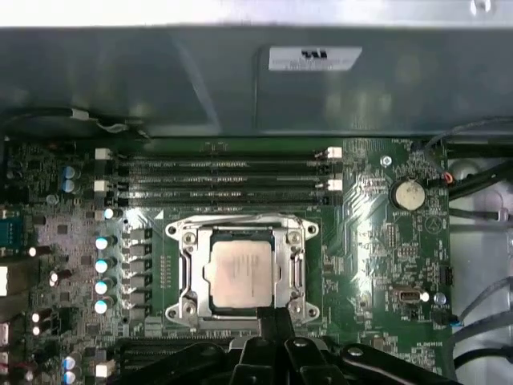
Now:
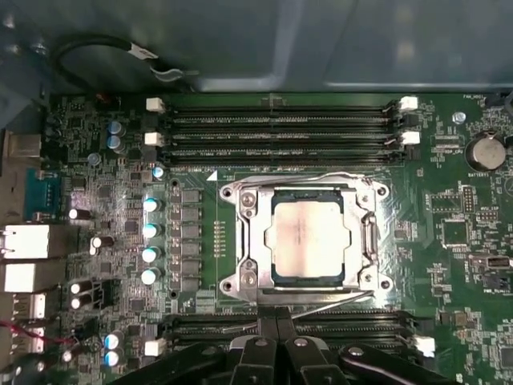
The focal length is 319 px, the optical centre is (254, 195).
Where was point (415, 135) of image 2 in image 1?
[338, 183]
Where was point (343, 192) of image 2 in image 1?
[274, 232]
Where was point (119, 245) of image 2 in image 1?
[76, 276]
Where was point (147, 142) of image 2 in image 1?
[96, 189]
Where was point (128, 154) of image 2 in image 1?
[83, 194]
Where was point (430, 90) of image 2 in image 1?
[362, 135]
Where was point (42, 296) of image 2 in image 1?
[6, 325]
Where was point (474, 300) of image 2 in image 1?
[392, 326]
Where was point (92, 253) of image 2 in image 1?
[52, 284]
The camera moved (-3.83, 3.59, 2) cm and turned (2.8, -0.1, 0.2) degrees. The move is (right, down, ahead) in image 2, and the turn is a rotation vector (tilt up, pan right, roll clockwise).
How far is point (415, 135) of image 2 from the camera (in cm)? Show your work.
Same point in image 1: (338, 183)
Lens distortion: small
Corrected for the turn = (338, 183) rotated by (-2.8, 0.1, -0.2) degrees = (339, 198)
Parallax in x = 339 − 415 = -76 px
Pixels from centre = 339 − 254 = 85 px
Depth = (focal length × move right − pixels from centre × move ahead) ÷ parallax = (319 × (-3.83) − 85 × 2) ÷ (-76) = (-1221.77 − 170) ÷ (-76) = -1391.77 ÷ (-76) = 18.3 cm
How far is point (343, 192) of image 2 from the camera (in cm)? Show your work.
Same point in image 1: (274, 232)
Lens distortion: small
Corrected for the turn = (274, 232) rotated by (-2.8, 0.1, -0.2) degrees = (275, 248)
Parallax in x = 275 − 343 = -68 px
Pixels from centre = 275 − 254 = 21 px
Depth = (focal length × move right − pixels from centre × move ahead) ÷ parallax = (319 × (-3.83) − 21 × 2) ÷ (-68) = (-1221.77 − 42) ÷ (-68) = -1263.77 ÷ (-68) = 18.6 cm
